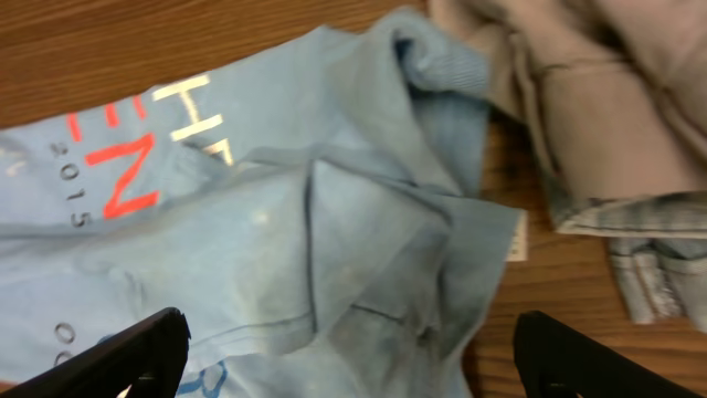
If the wrist camera were remounted upside down, on which side of the white tag at (521, 244) would the gripper show up in its photos, right or left?
Answer: Right.
If you covered the left half of this photo with your hand, would most of the white tag at (521, 244) still be visible?
Answer: Yes.
